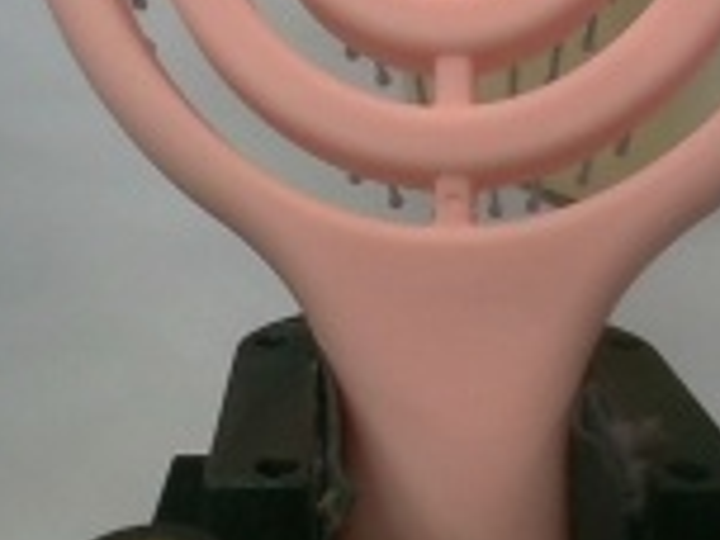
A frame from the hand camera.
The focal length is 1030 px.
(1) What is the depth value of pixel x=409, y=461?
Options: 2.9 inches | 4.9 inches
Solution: 2.9 inches
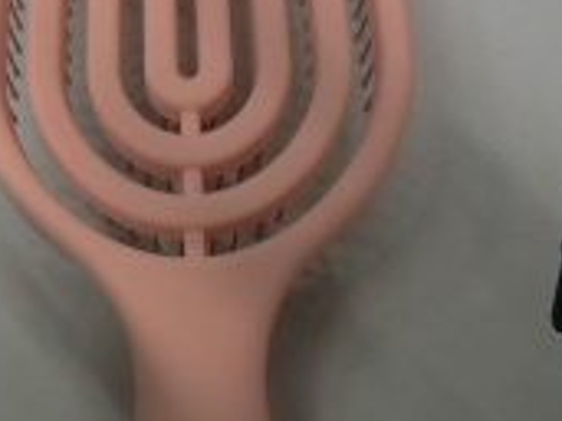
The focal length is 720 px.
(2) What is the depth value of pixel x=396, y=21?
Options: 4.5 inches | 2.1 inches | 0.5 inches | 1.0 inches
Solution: 4.5 inches
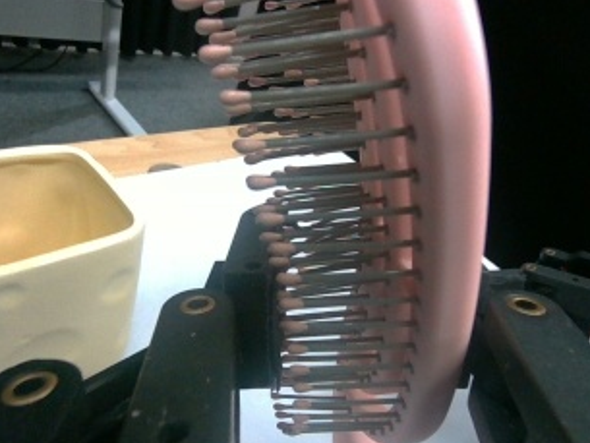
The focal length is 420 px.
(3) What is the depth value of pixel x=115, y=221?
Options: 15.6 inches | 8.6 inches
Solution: 8.6 inches
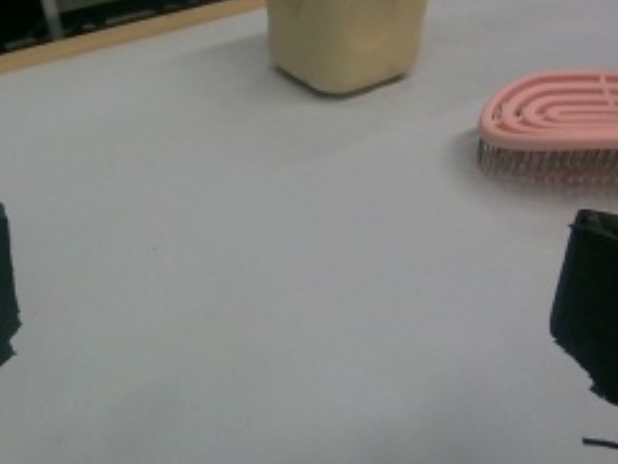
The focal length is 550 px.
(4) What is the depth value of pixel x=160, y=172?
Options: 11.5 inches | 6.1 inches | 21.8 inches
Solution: 11.5 inches
